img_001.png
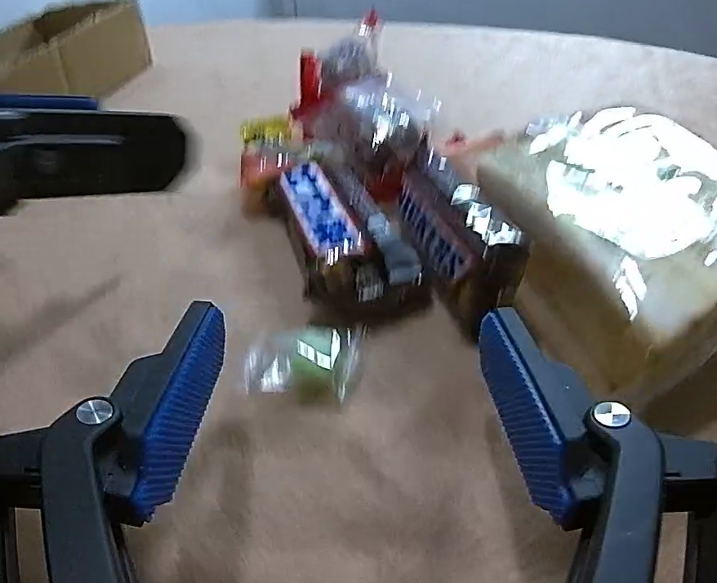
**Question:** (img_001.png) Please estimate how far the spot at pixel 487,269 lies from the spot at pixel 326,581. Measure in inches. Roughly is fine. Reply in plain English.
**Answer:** Straight line: 4 inches.

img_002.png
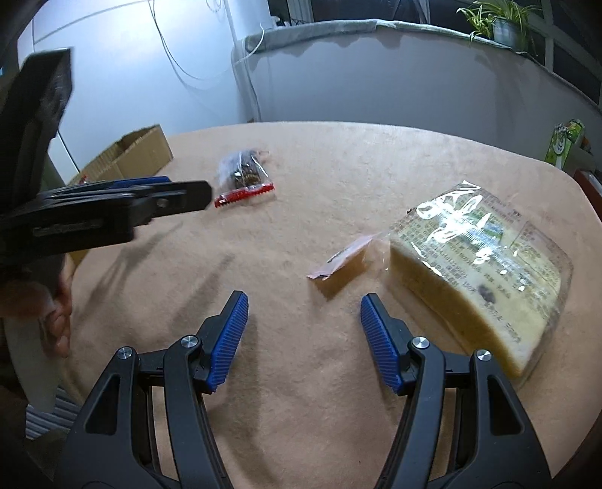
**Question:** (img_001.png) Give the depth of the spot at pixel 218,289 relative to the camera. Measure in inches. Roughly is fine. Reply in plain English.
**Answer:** 7 inches.

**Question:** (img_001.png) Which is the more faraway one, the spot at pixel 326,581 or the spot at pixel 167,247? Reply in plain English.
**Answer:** It would be the spot at pixel 167,247.

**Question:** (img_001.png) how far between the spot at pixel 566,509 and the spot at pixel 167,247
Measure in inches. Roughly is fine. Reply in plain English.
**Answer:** Around 7 inches.

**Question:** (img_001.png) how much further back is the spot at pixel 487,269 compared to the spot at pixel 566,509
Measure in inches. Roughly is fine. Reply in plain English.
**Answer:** Something like 3 inches.

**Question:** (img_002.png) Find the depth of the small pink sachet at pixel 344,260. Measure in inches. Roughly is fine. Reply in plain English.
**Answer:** Approximately 5 inches.

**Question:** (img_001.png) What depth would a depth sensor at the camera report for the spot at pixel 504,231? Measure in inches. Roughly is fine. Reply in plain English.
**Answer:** It's 6 inches away.

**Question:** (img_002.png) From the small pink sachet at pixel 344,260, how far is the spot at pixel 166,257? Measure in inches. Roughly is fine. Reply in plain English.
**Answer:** Roughly 6 inches in a straight line.

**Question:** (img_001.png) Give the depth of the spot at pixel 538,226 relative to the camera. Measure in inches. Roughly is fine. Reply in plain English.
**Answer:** That's 6 inches.

